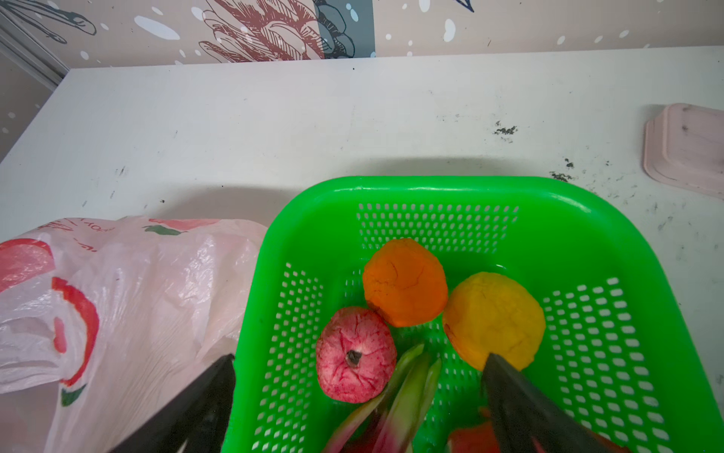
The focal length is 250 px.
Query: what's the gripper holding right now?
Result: it doesn't look like it's holding anything.
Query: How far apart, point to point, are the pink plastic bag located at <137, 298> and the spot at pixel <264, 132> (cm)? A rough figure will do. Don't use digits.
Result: Twenty-eight centimetres
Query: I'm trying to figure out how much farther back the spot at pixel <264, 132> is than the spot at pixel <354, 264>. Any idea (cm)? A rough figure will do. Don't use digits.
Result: Eleven centimetres
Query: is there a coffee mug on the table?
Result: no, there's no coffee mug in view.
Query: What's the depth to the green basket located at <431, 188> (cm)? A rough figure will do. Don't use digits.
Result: Twenty centimetres
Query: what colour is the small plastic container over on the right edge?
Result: pale pink
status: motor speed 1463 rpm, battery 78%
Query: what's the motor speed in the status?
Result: 1463 rpm
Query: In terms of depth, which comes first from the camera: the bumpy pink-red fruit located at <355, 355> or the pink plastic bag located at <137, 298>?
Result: The pink plastic bag
